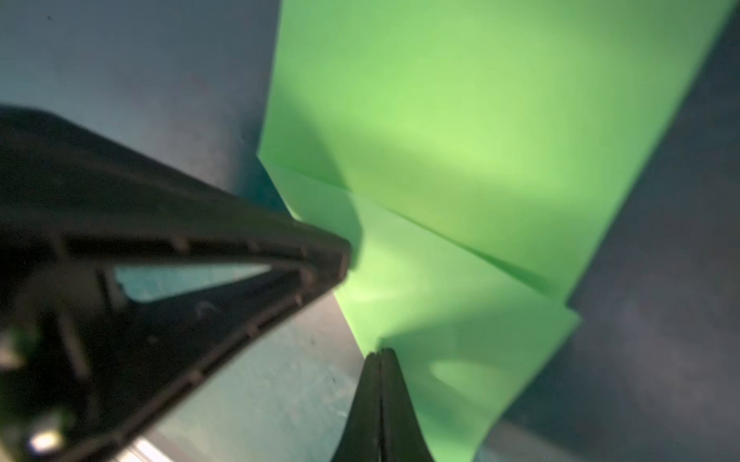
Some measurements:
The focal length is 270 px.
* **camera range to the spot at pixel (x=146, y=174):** 51mm.
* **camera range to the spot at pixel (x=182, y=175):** 58mm.
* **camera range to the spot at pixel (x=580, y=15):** 56mm.
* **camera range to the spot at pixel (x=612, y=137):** 60mm.
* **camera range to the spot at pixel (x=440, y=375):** 91mm.
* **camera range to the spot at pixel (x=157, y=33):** 100mm.
